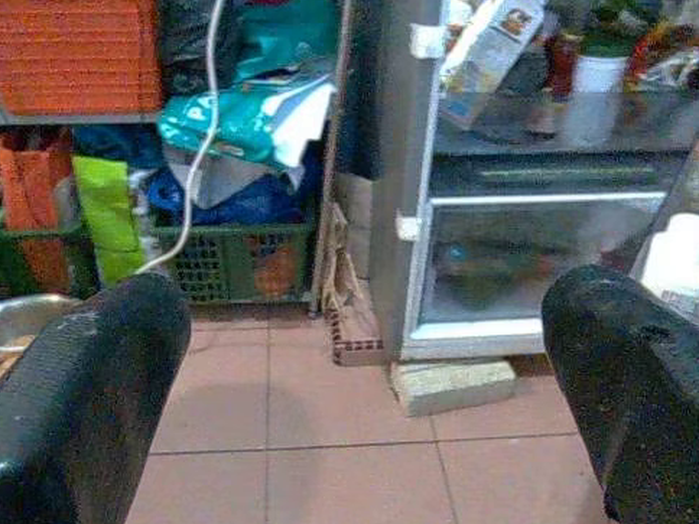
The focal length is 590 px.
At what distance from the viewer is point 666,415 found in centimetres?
6.8

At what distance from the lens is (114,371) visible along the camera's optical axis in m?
0.070

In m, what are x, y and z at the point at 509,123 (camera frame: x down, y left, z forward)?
(-0.209, -0.241, 0.894)

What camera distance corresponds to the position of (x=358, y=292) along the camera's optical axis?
1.084 m

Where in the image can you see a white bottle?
(680, 257)

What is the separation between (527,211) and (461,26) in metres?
0.289

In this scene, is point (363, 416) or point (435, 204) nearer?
point (435, 204)

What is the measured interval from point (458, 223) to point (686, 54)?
1.313 feet

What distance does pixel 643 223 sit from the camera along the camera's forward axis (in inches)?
34.96

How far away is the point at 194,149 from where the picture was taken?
0.837 m

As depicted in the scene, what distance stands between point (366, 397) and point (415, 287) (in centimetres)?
23.3

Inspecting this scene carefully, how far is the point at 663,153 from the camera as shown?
0.958m

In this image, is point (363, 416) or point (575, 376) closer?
point (575, 376)

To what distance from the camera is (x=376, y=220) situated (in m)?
0.994

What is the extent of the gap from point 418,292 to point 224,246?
1.116 feet

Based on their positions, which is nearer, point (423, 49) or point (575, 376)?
point (575, 376)

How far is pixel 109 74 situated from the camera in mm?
808

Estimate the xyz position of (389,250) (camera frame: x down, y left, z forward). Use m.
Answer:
(-0.018, -0.061, 0.907)
